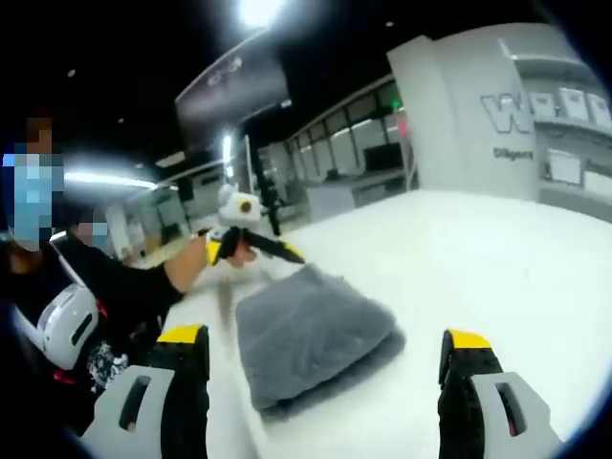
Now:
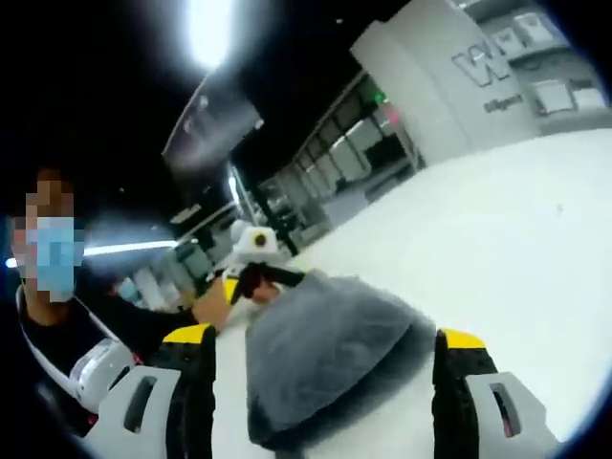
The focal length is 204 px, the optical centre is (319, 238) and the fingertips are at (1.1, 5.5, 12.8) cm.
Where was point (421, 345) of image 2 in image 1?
[397, 345]
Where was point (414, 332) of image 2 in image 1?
[394, 334]
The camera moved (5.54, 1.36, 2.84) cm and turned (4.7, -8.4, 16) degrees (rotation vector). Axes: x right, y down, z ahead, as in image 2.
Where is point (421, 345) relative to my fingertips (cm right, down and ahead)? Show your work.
Same point in image 1: (397, 345)
Lens distortion: too large to triangulate
Depth ~ 13.4 cm
Right of the camera ~ 8.3 cm
Down from the camera ~ 8.8 cm
From the fingertips = (right, down, depth) - fingertips = (8.3, 8.8, 13.4) - (1.1, 5.5, 12.8) = (7.2, 3.3, 0.6) cm
Between the fingers? no
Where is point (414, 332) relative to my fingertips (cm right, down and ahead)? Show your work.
Same point in image 1: (394, 334)
Lens distortion: too large to triangulate
Depth ~ 14.2 cm
Right of the camera ~ 7.9 cm
Down from the camera ~ 7.8 cm
From the fingertips = (right, down, depth) - fingertips = (7.9, 7.8, 14.2) - (1.1, 5.5, 12.8) = (6.8, 2.3, 1.4) cm
Between the fingers? no
